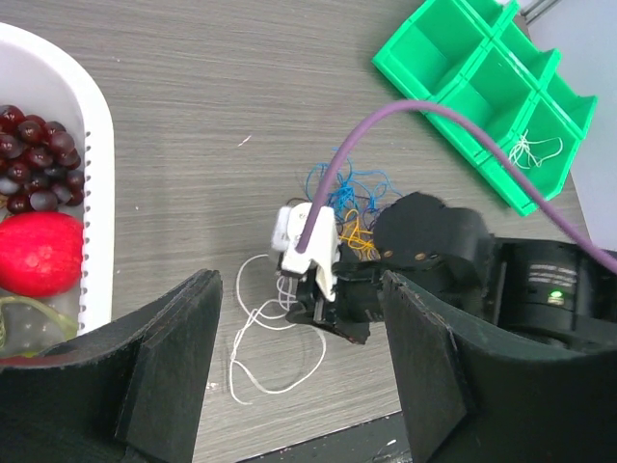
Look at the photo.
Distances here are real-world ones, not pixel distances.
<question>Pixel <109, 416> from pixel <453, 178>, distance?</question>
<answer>25.0 in.</answer>
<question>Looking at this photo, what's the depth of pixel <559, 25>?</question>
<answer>32.2 in.</answer>
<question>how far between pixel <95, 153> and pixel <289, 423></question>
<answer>13.5 in.</answer>
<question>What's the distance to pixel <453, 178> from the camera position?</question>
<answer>24.6 in.</answer>
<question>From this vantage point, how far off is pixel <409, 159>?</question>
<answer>23.5 in.</answer>
